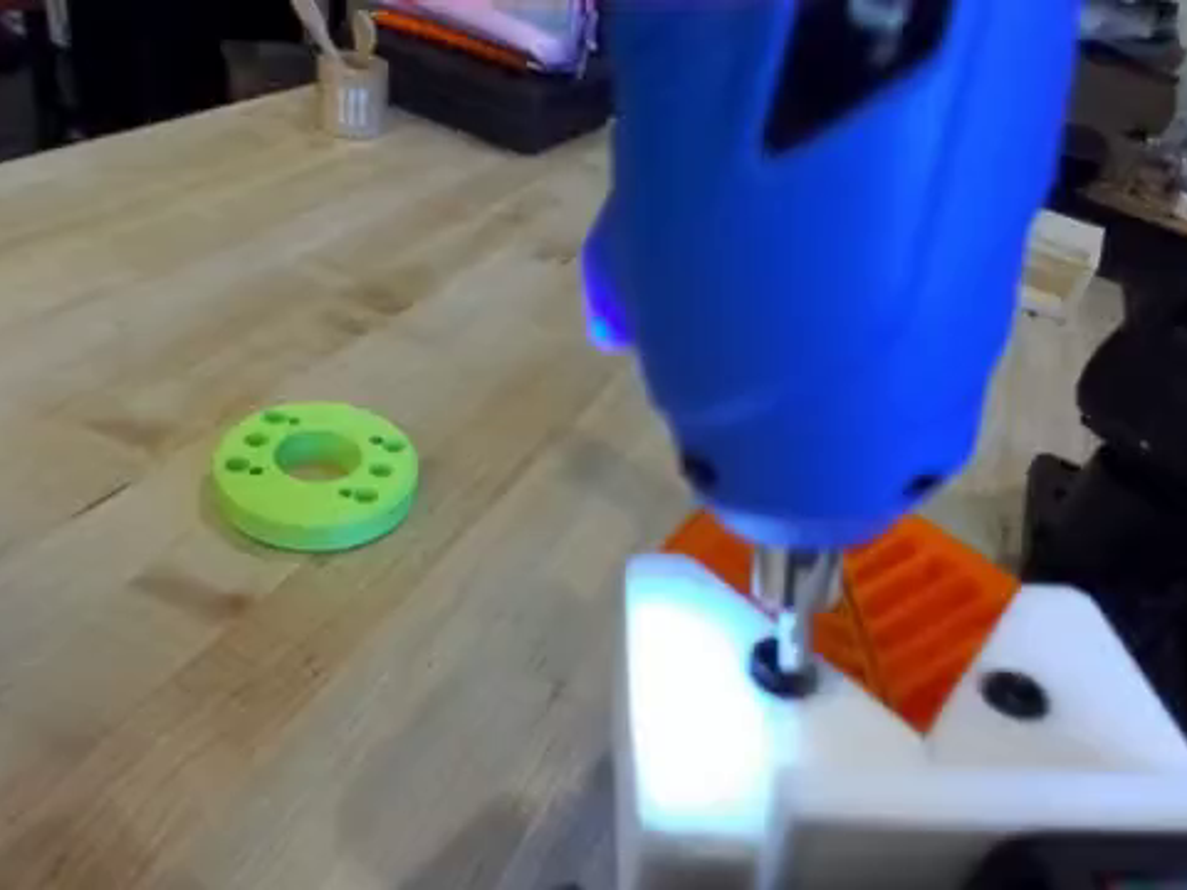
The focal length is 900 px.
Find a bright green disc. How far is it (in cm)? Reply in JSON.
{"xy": [315, 461], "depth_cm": 43.1}
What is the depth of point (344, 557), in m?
0.393
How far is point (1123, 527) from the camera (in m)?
0.418
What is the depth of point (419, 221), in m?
0.682
